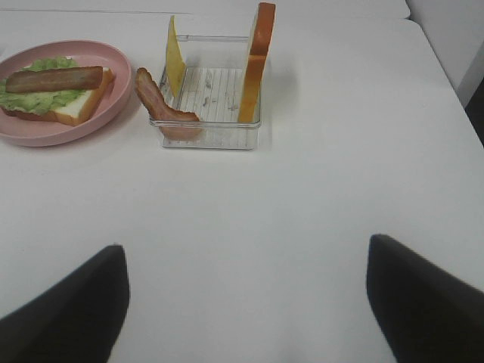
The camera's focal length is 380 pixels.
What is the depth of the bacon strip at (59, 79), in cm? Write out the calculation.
True size ≈ 12.8 cm
Endpoints: (6, 82), (102, 77)
Apparent size = √((102 - 6)² + (82 - 77)²) = 96 px
Depth = focal length × true size / apparent size = 380 × 12.8 / 96 = 50.7 cm
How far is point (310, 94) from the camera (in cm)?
54.6
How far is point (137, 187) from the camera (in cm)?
43.9
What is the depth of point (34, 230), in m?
0.403
